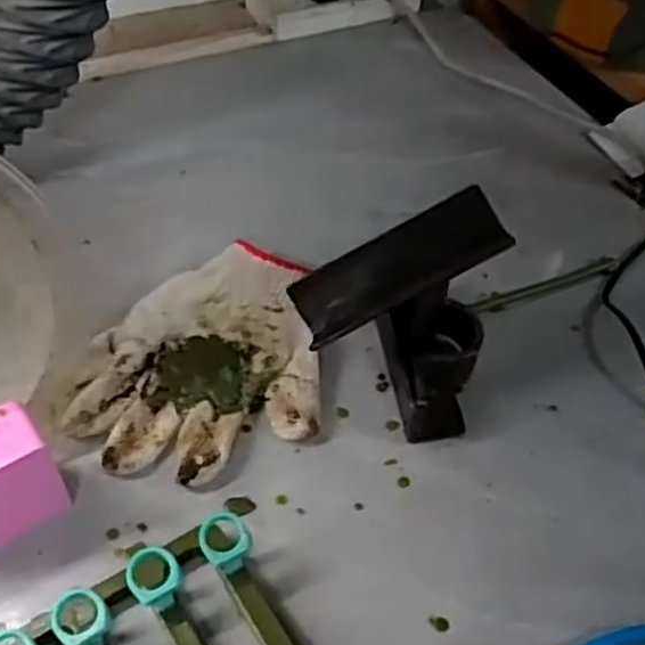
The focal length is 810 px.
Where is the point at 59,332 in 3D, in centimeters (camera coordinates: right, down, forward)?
(-14.8, 0.5, 45.9)

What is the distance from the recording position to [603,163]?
72.2 centimetres

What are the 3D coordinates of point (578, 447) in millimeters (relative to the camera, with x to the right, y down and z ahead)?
(163, 80, 510)

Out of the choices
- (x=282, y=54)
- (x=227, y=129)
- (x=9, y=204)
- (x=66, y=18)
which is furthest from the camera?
(x=282, y=54)

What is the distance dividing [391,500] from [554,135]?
1.344 ft

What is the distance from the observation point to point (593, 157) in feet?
2.37

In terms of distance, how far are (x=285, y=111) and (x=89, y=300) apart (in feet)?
0.86

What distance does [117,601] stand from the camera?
1.371 feet

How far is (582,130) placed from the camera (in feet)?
2.43

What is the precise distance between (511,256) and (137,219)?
0.30 meters

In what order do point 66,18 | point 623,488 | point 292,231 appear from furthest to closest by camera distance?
point 292,231
point 66,18
point 623,488

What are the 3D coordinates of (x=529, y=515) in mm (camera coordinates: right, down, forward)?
(123, 115, 477)

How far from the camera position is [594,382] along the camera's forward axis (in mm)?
554

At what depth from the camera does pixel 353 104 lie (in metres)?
0.74

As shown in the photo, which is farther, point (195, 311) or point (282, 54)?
point (282, 54)

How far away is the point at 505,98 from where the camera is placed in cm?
76.2

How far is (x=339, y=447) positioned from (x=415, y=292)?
0.365ft

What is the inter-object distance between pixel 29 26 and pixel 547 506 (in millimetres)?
458

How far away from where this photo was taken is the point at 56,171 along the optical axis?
68.2 cm

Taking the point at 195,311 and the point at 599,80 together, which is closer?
the point at 195,311

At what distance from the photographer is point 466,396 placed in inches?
21.14

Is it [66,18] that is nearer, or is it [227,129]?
[66,18]

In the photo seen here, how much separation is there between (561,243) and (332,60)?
12.34 inches
